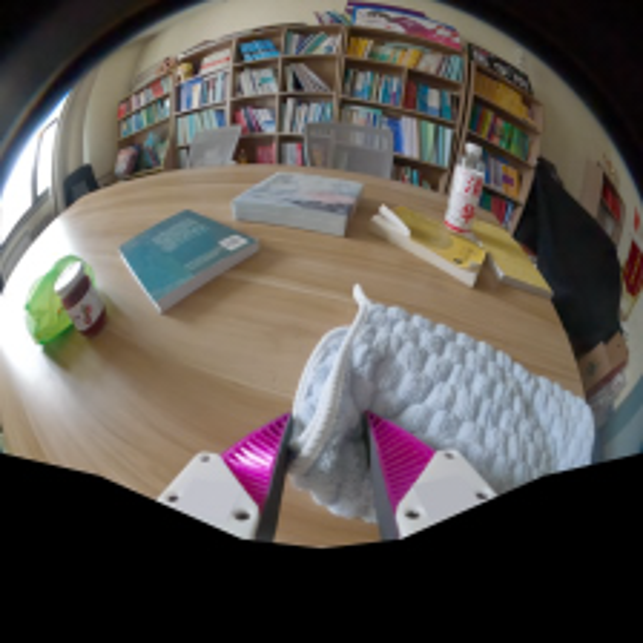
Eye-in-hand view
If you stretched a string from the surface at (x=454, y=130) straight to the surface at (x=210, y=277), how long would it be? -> About 171.9 centimeters.
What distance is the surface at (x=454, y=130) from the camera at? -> It's 106.7 centimeters away.
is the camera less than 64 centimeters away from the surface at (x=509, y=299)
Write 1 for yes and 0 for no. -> 1
